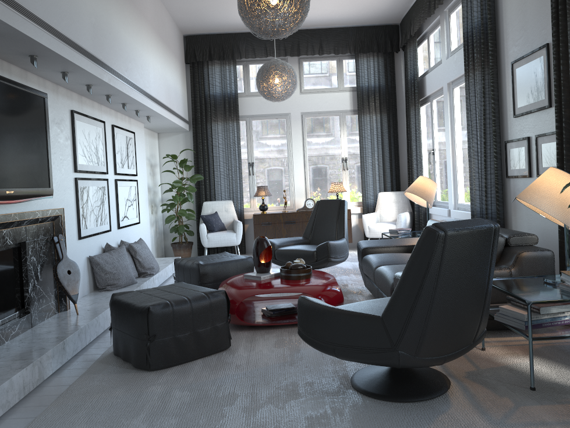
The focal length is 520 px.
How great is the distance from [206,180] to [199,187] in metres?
0.17

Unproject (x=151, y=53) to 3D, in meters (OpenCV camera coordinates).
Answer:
(-1.46, -1.74, 5.54)

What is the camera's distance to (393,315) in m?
2.15

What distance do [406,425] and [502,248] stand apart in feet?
5.23

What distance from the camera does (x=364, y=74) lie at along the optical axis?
763cm

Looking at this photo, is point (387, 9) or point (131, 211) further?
point (387, 9)

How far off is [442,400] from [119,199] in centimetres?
404

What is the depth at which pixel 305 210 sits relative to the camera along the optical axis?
7584 mm

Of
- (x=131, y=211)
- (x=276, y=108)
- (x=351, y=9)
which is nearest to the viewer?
(x=131, y=211)

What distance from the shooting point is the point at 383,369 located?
257cm

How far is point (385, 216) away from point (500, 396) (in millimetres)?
5305

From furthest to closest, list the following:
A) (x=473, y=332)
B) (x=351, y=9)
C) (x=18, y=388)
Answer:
(x=351, y=9) > (x=18, y=388) > (x=473, y=332)

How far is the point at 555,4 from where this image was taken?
339 centimetres

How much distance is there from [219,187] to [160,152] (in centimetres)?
104

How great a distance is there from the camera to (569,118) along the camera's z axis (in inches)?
132

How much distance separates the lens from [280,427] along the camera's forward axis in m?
2.16

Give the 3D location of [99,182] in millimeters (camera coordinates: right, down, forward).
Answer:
(-1748, -294, 4842)

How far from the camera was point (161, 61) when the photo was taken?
6.04 meters

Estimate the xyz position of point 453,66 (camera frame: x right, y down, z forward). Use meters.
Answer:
(1.89, -1.65, 5.74)

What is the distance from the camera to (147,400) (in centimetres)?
252

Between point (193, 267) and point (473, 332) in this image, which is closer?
point (473, 332)

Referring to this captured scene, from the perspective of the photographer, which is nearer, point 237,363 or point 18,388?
point 18,388

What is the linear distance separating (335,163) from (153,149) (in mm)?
2707
